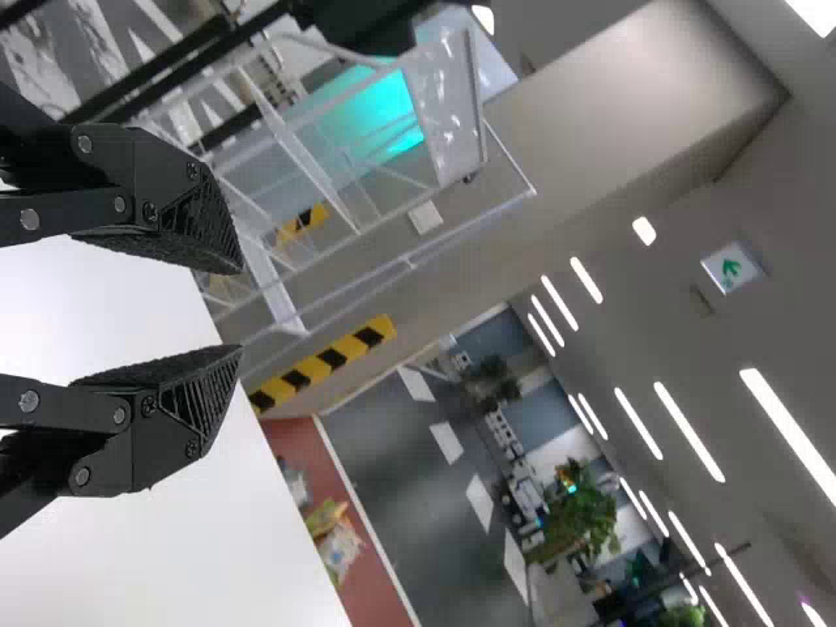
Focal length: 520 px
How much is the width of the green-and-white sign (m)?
0.25 m.

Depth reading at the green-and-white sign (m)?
2.87 m.

